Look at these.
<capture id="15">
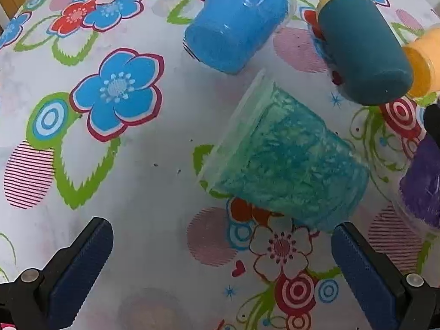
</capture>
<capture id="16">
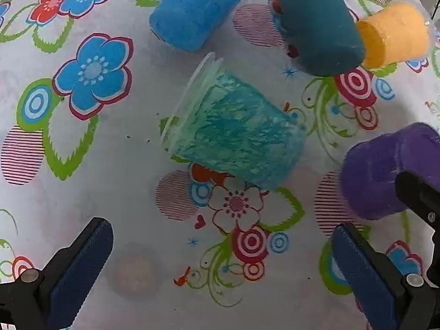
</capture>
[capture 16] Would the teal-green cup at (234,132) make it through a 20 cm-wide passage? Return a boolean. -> True
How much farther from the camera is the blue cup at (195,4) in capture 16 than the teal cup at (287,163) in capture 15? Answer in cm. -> 7.5 cm
